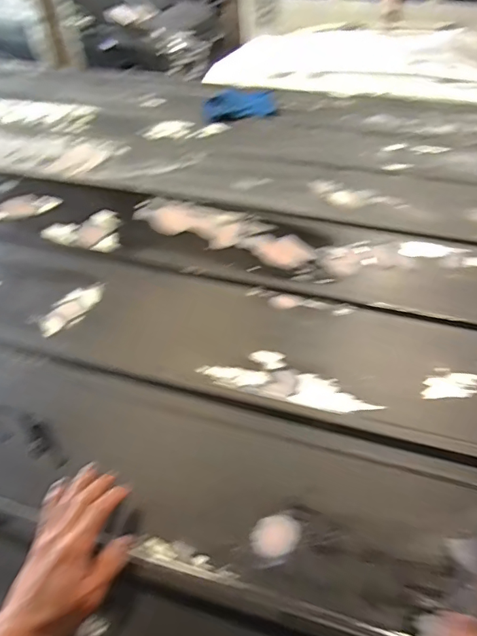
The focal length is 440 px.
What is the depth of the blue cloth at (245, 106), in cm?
127.4
